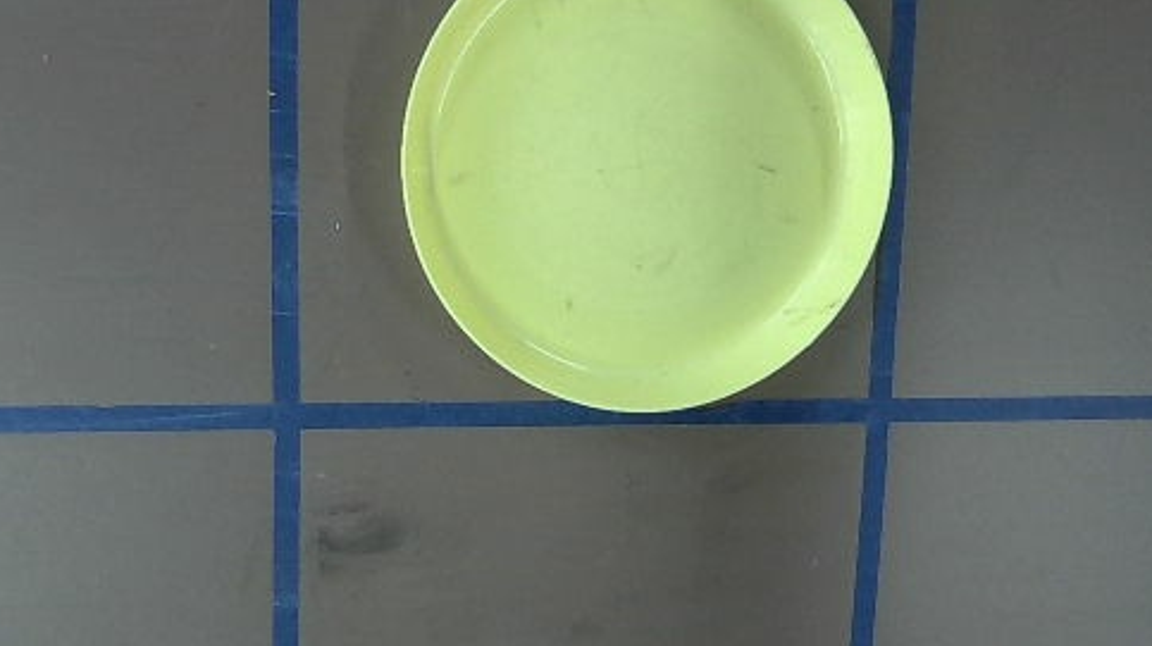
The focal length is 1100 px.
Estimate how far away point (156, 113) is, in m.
0.398
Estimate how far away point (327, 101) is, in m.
0.405
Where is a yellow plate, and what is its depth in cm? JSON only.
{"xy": [645, 156], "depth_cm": 42.0}
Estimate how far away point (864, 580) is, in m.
0.460
